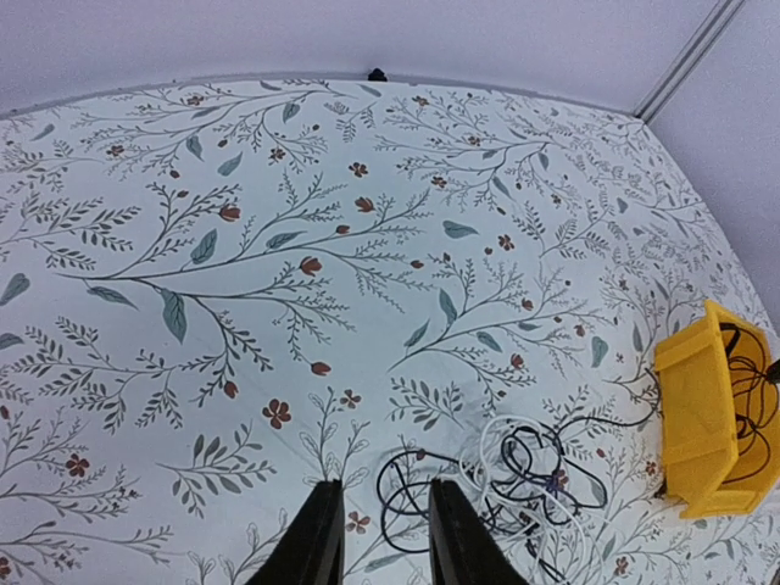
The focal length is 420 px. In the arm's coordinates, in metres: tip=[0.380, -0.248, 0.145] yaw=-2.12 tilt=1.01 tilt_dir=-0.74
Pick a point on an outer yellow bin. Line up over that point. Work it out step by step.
Outer yellow bin: at (702, 457)
Going straight down, the gripper lands at: (314, 502)
Offset right in the image ≈ 0.284 m
Offset up in the image ≈ 0.004 m
Image right, in the arm's axes = (cos(yaw), sin(yaw)) = (cos(-2.12), sin(-2.12)) = (-0.522, -0.853)
Image up, in the arm's axes = (-sin(yaw), cos(yaw)) = (0.853, -0.522)
Move = offset right * image right + offset up * image up = 0.284 * (-0.522, -0.853) + 0.004 * (0.853, -0.522) = (-0.145, -0.244) m
Target = tip + move = (0.380, -0.248) + (-0.145, -0.244) = (0.235, -0.492) m
Length of the move = sqrt((-0.145)^2 + (-0.244)^2) = 0.284 m
Already lined up (within 0.02 m)? 0.284 >= 0.02, so no
